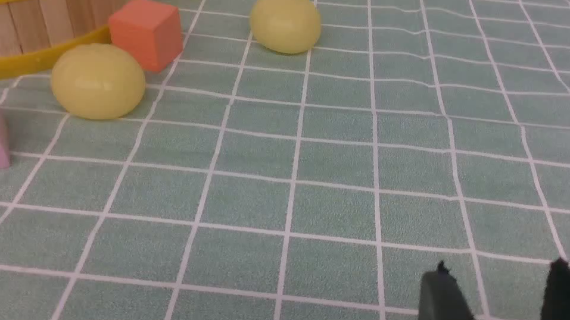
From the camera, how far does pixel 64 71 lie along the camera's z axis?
1.082 ft

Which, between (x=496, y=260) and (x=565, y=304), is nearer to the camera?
(x=565, y=304)

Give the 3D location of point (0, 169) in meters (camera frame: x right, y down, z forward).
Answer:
(-0.161, 0.005, 0.308)

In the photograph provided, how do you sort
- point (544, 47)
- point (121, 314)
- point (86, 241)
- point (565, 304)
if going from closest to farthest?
point (565, 304) < point (121, 314) < point (86, 241) < point (544, 47)

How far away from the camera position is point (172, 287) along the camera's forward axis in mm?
251

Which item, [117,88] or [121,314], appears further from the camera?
[117,88]

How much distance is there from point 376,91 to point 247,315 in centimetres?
19.7

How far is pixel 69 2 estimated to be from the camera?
0.371 m

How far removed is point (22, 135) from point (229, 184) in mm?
135

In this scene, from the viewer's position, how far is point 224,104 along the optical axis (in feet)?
1.203

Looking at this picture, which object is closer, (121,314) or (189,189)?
(121,314)

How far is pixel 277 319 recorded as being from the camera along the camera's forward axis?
0.770ft

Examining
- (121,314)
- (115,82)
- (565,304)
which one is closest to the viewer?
(565,304)

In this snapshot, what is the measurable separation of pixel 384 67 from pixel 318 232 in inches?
6.79

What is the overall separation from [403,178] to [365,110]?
70 millimetres

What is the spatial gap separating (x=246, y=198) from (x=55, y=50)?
0.617 feet

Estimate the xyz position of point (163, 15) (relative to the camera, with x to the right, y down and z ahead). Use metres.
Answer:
(-0.084, -0.100, 0.381)

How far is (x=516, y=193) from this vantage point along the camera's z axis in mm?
289

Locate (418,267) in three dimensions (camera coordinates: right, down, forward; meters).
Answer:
(0.063, 0.051, 0.252)

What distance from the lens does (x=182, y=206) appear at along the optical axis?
293mm

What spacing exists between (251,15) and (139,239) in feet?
0.713

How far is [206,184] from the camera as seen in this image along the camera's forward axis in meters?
0.306

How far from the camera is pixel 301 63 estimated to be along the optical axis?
0.407m
